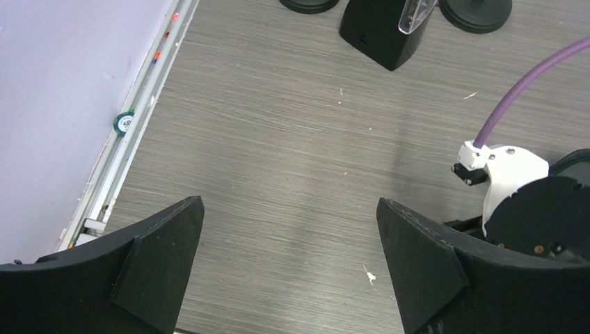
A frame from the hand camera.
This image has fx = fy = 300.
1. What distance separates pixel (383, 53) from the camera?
Depth: 417mm.
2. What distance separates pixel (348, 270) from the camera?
Depth: 351mm.
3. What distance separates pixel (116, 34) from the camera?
Depth: 406mm.
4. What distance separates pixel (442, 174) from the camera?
Depth: 389mm.
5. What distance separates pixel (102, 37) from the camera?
Depth: 385mm.
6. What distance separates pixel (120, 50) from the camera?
Depth: 420mm.
